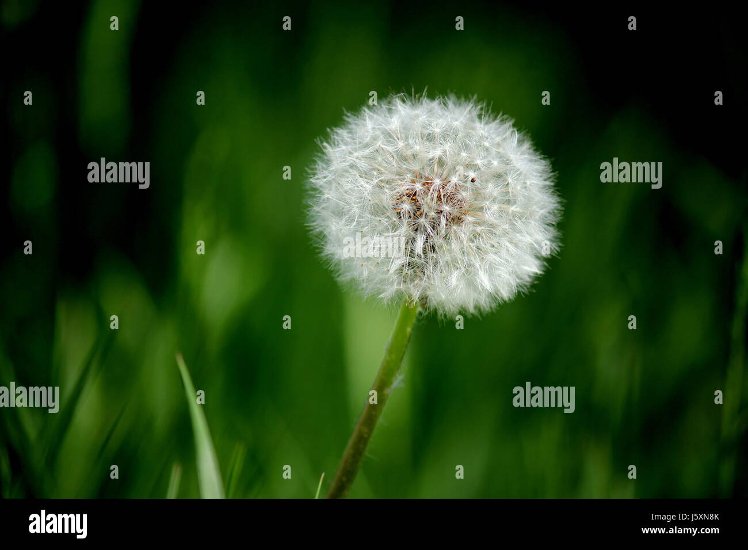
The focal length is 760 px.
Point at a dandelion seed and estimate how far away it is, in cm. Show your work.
Location: (435, 203)
Edge pixels: (316, 162), (556, 245)
Size in the image = sqrt((556 - 316)^2 + (245 - 162)^2) = 254 px
Real size ≈ 5.0 cm
Distance = focal length * real size / size in the image = 760 * 5.0 / 254 = 15.0 cm
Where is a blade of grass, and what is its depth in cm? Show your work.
Location: (202, 442)
Edge pixels: (179, 353), (216, 497)
Size in the image = sqrt((216 - 179)^2 + (497 - 353)^2) = 149 px
Real size ≈ 2.4 cm
Distance = focal length * real size / size in the image = 760 * 2.4 / 149 = 12.2 cm
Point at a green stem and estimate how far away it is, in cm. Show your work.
Location: (374, 408)
Edge pixels: (336, 497), (413, 305)
Size in the image = sqrt((413 - 336)^2 + (497 - 305)^2) = 207 px
Real size ≈ 3.6 cm
Distance = focal length * real size / size in the image = 760 * 3.6 / 207 = 13.2 cm
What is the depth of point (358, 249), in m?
0.151
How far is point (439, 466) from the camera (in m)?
0.196
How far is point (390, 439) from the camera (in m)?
0.201
